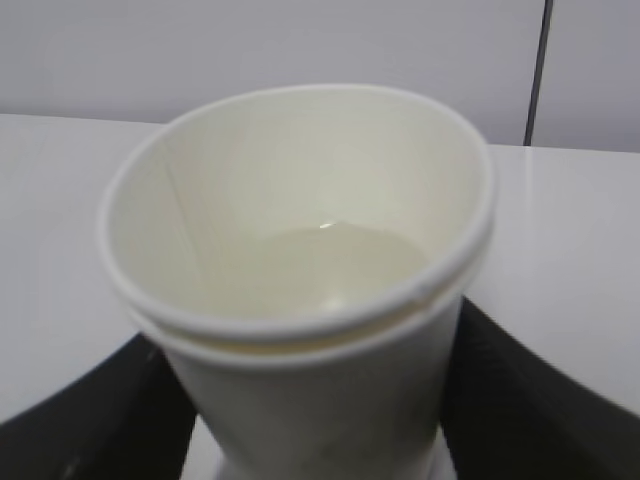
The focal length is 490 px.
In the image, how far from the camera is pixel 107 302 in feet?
0.64

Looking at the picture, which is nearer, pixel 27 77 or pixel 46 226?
pixel 46 226

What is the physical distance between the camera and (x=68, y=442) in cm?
6.6

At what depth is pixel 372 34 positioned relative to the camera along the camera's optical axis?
0.27 m

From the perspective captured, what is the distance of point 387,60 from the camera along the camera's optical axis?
276 millimetres

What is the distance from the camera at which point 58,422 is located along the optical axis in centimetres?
7.1

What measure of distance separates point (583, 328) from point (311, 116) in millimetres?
116

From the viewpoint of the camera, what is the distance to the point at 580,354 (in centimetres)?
15.3

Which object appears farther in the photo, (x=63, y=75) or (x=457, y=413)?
(x=63, y=75)

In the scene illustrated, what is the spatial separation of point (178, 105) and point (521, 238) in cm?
24.5

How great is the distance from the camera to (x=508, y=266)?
18.8 cm

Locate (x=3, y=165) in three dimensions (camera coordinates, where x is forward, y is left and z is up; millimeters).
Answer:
(309, 199, 35)

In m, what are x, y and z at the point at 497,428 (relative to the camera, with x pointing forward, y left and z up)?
(0.088, -0.031, -0.037)

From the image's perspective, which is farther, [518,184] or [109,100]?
[109,100]

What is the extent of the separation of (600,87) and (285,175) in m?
0.21

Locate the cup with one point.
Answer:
[299,250]

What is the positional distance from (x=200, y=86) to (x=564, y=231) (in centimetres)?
23.8

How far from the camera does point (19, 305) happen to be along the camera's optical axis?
0.20 meters
